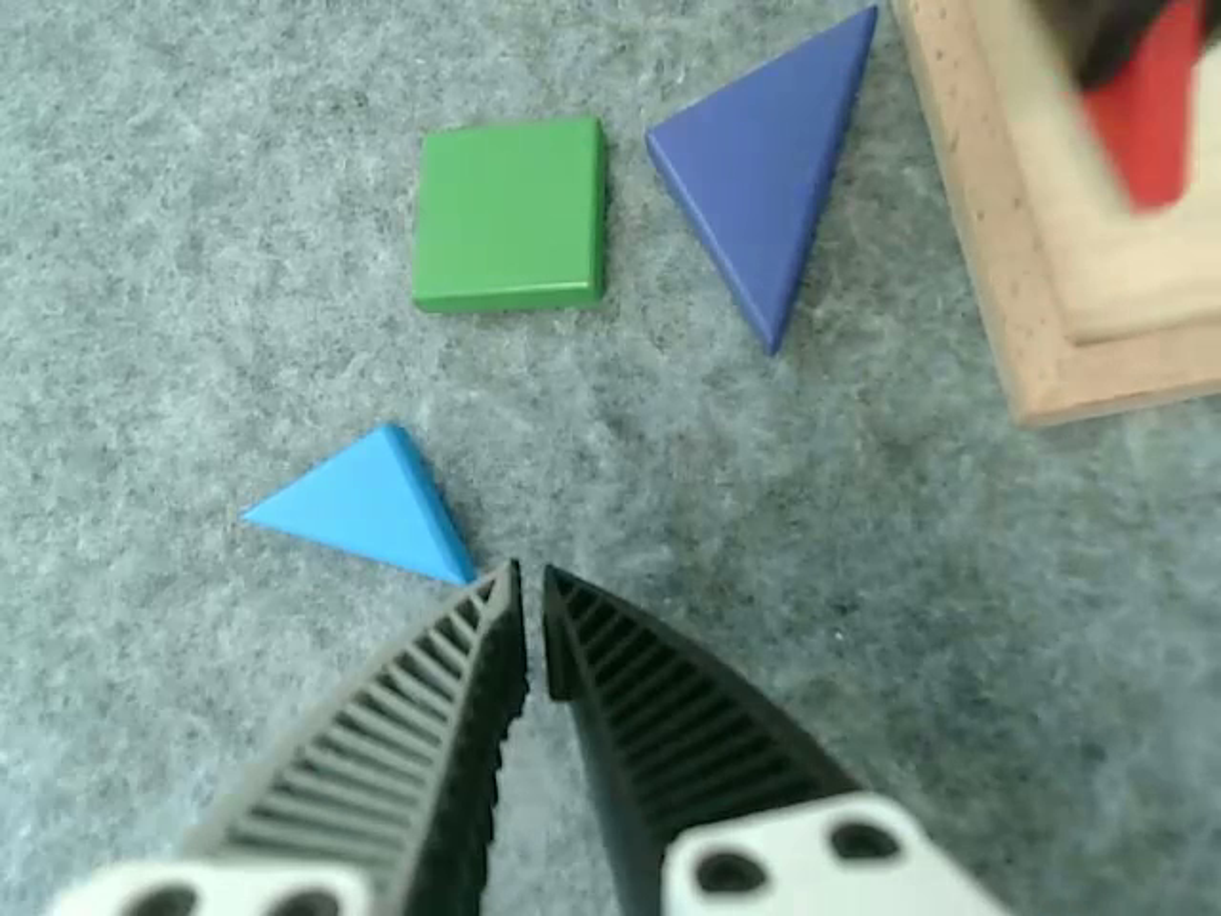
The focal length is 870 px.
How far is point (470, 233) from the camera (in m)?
0.164
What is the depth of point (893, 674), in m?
0.146
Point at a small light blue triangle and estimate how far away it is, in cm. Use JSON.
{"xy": [371, 500], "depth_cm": 16.3}
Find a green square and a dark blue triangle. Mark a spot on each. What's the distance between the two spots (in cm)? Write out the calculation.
Green square: at (510, 191), depth ≈ 16.4 cm
Dark blue triangle: at (745, 157), depth ≈ 15.9 cm
Gap across the image ≈ 4.4 cm
Depth gap = 16.4 − 15.9 = 0.5 cm
Distance = √(gap across the image² + depth gap²) = √(4.4² + 0.5²) = 4.4 cm
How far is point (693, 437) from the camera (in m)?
0.160
